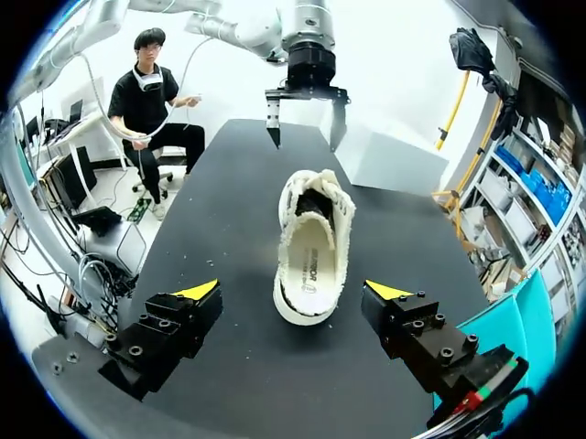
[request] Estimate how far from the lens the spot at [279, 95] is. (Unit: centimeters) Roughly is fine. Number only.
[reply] 26
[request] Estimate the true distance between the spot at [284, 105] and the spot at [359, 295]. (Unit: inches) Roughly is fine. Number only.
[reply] 55
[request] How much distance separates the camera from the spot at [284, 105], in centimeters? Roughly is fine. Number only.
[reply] 126
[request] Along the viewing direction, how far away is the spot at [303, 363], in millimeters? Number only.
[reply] 169
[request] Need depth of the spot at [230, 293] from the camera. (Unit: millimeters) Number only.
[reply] 217
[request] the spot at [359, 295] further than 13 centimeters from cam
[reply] Yes.
